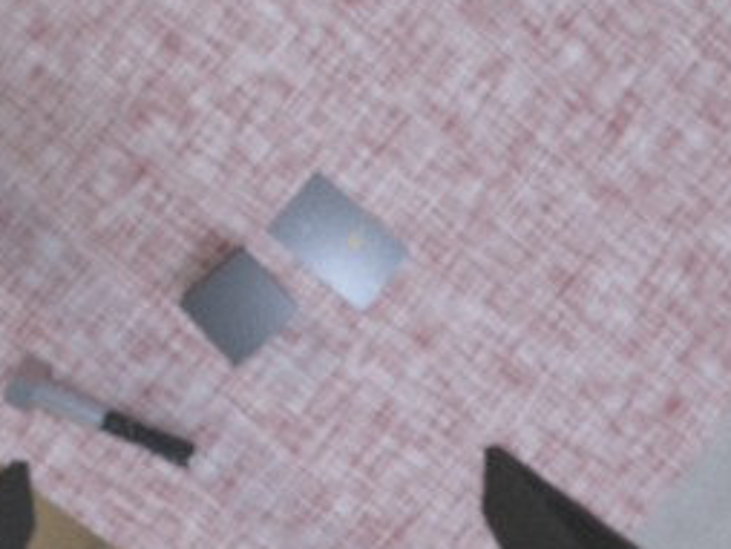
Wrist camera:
viewer distance to the card seen at x=338, y=240 (cm): 42
the point at x=571, y=222 camera depth (cm): 45
the point at x=533, y=240 depth estimate (cm): 45
the bolt seen at x=90, y=412 z distance from camera (cm): 37
